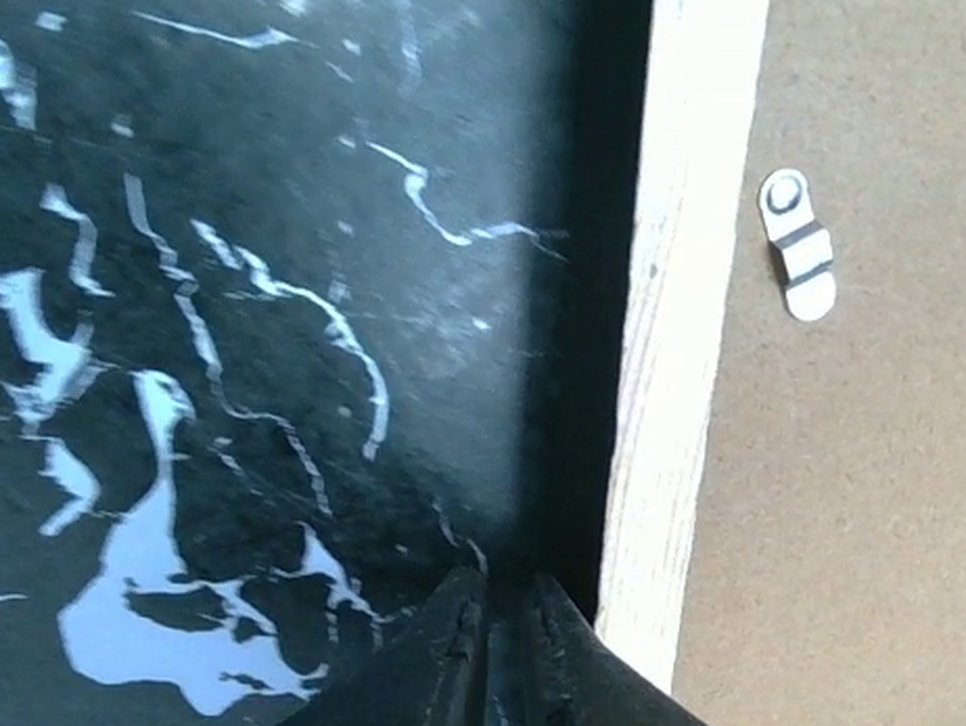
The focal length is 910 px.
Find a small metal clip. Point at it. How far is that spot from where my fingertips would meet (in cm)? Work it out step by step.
Where the fingertips would meet: pixel (499, 585), depth ≈ 14.9 cm
Small metal clip: pixel (799, 237), depth ≈ 14.1 cm
Ahead = object depth - fingertip depth = 14.1 - 14.9 = -0.8 cm
Right of the fingertips ≈ 4.7 cm
Down from the fingertips ≈ -5.5 cm
Distance = sqrt(ahead^2 + right^2 + down^2) = sqrt((-0.8)^2 + 4.7^2 + (-5.5)^2) = 7.3 cm
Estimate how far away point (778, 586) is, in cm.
17.0
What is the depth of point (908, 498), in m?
0.171
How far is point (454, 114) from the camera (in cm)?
11.9
